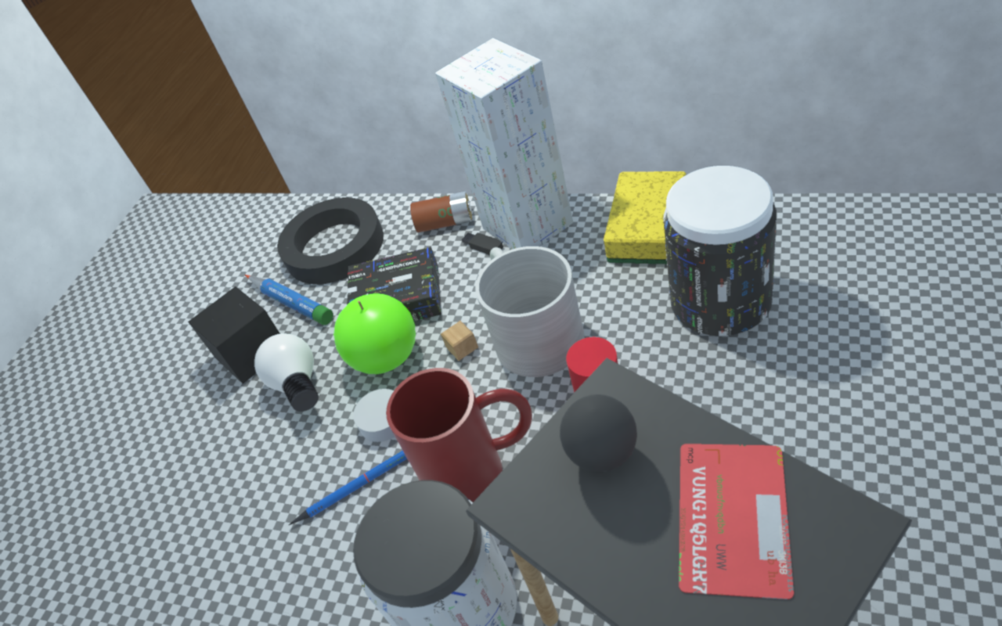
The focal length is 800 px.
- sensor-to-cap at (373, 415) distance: 69.3 cm
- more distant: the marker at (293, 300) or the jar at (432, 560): the marker
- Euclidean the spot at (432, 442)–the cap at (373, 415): 14.7 cm
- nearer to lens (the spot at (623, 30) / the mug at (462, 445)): the mug at (462, 445)
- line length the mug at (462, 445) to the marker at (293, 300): 32.4 cm
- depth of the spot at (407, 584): 47.5 cm
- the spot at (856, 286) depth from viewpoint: 69.6 cm
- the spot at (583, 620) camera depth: 55.2 cm
